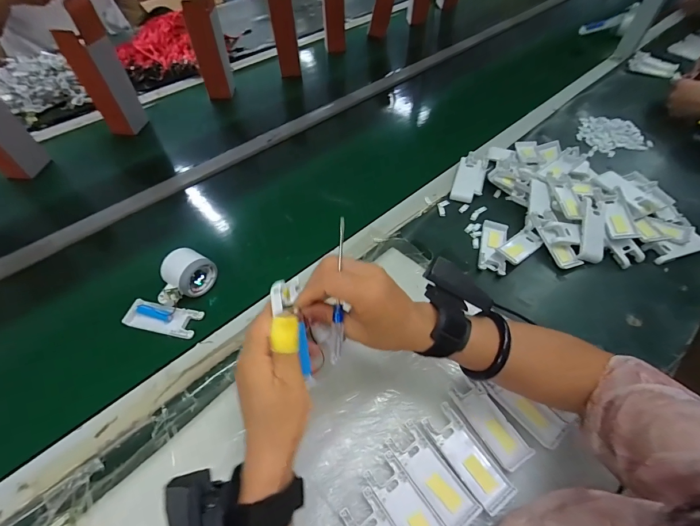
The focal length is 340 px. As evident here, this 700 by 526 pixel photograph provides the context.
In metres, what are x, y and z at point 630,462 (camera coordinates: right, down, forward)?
(0.213, 0.151, 0.258)

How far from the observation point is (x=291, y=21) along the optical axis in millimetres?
818

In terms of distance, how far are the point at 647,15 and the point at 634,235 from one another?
2.463 feet

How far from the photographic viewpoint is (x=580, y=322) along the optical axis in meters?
0.50

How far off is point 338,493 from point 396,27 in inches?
50.98

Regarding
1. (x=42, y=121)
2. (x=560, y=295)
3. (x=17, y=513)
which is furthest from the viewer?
(x=42, y=121)

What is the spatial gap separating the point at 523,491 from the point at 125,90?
0.95m

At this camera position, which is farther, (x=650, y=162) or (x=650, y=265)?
(x=650, y=162)

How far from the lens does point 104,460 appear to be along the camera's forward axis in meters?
0.38

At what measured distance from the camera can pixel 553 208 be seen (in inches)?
22.52

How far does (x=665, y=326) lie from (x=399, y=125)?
0.87 metres

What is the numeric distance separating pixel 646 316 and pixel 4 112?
1.11 meters

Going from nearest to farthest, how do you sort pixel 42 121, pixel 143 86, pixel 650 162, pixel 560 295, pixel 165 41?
pixel 560 295, pixel 650 162, pixel 42 121, pixel 143 86, pixel 165 41

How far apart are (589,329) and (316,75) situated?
3.268ft

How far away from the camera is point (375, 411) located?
40.1 cm

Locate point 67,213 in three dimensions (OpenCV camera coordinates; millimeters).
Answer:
(-588, -103, 708)

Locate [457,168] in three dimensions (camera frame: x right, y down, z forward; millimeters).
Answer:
(205, -180, 647)

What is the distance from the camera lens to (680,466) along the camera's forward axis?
0.727 ft

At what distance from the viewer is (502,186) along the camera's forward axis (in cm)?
62.2

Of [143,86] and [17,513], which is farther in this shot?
[143,86]

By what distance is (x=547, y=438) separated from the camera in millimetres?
383

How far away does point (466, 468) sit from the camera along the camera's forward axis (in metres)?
0.36
